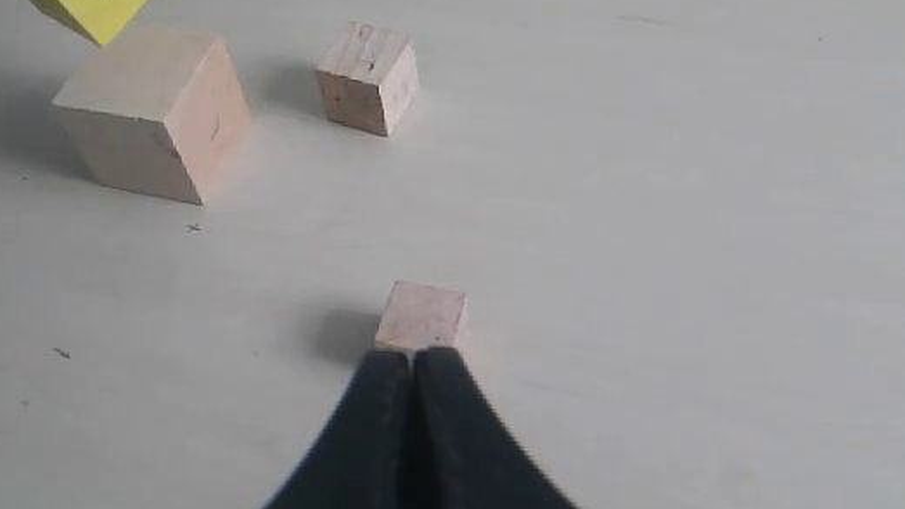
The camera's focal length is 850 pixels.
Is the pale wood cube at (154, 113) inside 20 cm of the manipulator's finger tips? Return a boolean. false
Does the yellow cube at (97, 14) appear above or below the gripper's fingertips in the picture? The yellow cube at (97, 14) appears above the gripper's fingertips in the picture.
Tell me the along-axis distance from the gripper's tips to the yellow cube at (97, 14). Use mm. The yellow cube at (97, 14) is 357 mm ahead.
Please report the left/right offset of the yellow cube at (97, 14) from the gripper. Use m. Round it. 0.16 m left.
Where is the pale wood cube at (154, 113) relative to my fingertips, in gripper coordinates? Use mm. Move 141 mm left, 66 mm down and 381 mm forward.
